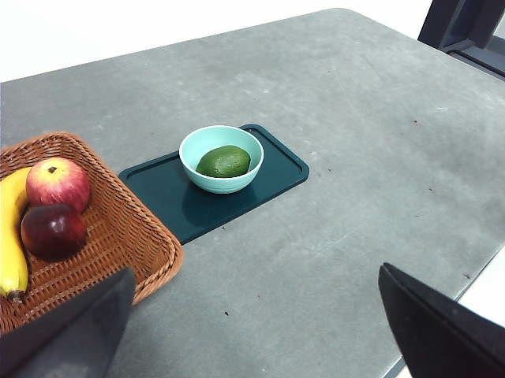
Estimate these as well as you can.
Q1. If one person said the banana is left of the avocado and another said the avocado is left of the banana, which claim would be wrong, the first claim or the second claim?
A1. The second claim

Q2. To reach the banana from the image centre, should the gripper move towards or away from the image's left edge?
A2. Towards

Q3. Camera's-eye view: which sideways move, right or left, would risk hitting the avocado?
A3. Left

